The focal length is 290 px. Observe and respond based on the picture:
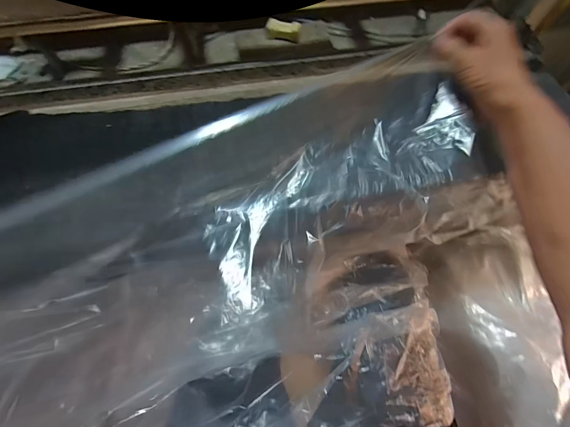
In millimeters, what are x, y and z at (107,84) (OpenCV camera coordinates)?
(-250, -181, 403)

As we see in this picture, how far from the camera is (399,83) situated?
35.9 centimetres

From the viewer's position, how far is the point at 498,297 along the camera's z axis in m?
0.672

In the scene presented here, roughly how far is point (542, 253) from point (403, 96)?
8.97 inches

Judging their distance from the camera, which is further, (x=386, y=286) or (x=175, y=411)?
(x=386, y=286)

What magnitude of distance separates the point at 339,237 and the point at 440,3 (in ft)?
1.494

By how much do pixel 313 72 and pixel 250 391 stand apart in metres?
0.462

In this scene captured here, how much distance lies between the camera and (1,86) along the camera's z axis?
0.415 metres

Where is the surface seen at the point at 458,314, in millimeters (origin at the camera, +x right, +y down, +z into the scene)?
(405, 236, 670)

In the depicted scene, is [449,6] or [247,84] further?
[449,6]

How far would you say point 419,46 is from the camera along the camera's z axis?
358 mm

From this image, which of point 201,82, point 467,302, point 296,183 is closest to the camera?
point 296,183

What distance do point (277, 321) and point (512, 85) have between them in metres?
0.393

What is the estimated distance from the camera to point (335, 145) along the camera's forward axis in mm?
371

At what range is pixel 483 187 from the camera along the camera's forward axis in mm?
394

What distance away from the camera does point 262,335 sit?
15.93 inches

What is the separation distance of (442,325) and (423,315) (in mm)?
286

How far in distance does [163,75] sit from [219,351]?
0.396m

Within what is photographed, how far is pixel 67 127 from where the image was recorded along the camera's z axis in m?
0.389

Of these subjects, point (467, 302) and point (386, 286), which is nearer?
point (386, 286)

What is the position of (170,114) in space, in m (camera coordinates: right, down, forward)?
(-0.164, -0.141, 0.409)

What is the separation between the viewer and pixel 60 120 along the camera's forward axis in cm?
39.5

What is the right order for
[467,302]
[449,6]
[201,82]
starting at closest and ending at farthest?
[201,82], [449,6], [467,302]
